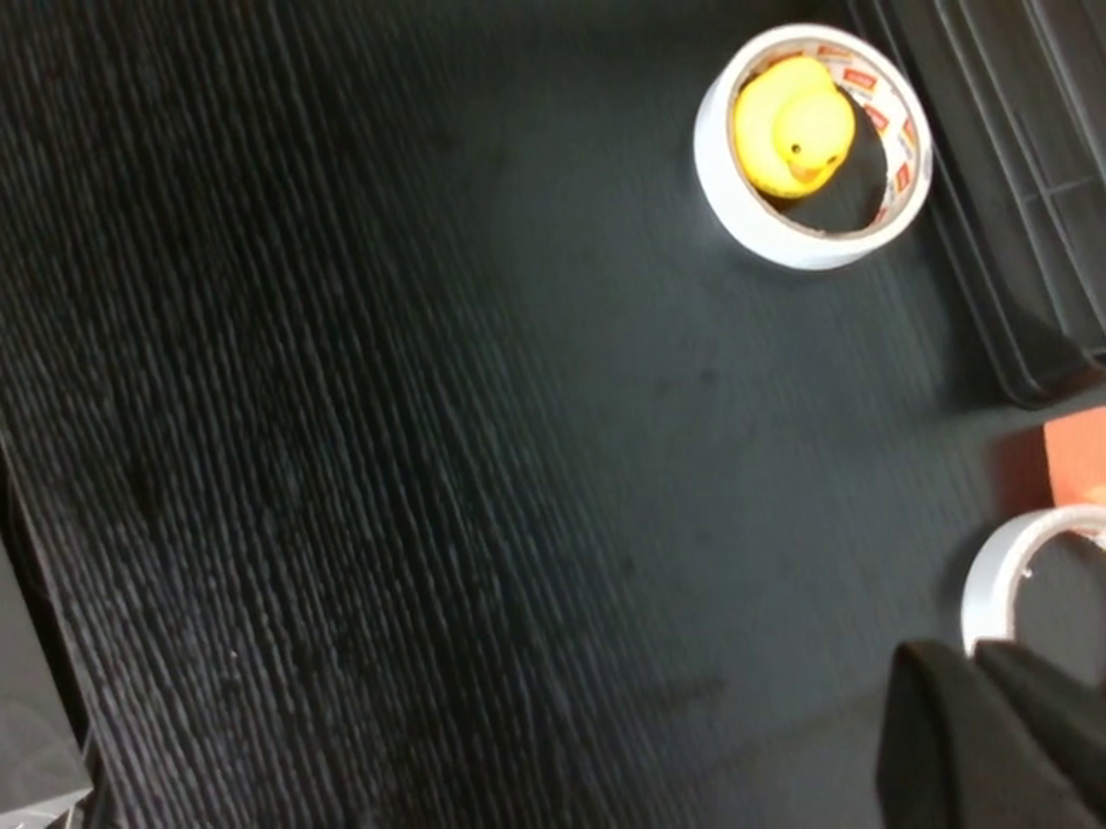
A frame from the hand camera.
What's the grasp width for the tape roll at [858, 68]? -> roughly 0.091 m
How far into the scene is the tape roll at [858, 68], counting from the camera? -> roughly 0.421 m
